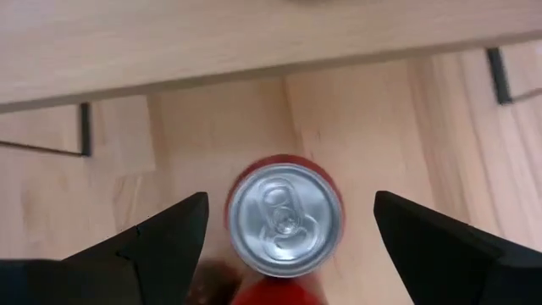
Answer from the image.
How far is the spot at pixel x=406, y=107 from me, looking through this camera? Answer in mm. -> 261
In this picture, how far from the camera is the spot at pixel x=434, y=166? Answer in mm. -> 253
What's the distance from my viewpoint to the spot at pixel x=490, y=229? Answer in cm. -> 24.4
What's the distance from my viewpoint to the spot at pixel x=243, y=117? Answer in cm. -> 26.8
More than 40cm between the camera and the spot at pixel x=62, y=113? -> No.
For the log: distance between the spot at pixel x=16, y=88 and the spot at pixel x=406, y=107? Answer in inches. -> 11.2
